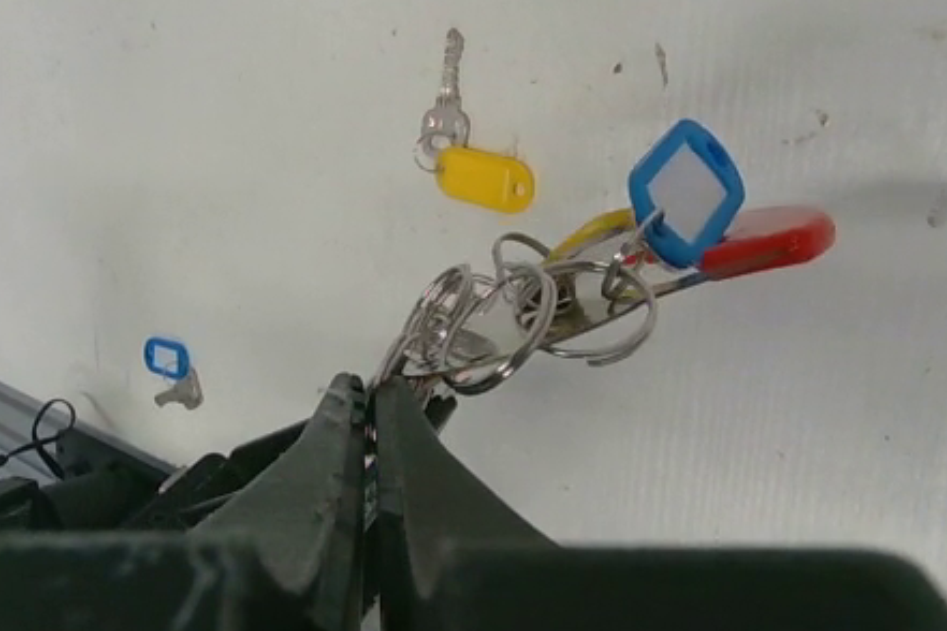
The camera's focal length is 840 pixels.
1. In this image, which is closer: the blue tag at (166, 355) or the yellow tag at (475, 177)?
The yellow tag
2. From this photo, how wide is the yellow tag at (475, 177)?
2.2 cm
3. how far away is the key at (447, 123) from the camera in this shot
35.3 cm
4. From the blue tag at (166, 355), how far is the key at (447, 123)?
25.8 cm
